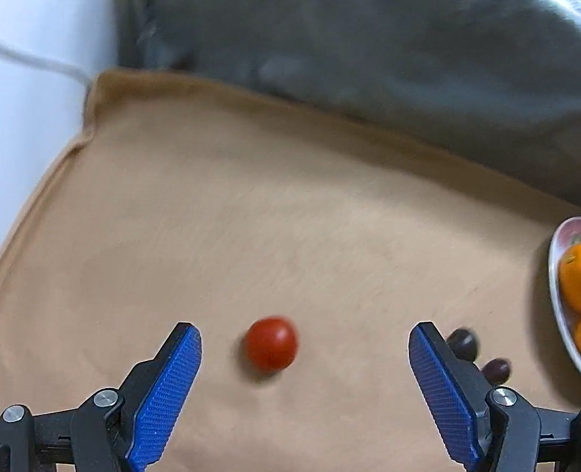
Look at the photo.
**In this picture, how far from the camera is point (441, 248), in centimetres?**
26.3

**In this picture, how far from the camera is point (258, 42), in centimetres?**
26.0

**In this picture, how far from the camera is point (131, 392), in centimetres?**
7.5

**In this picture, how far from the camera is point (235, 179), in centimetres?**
26.7

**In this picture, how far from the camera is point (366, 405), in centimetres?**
20.0

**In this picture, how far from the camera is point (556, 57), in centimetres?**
18.1

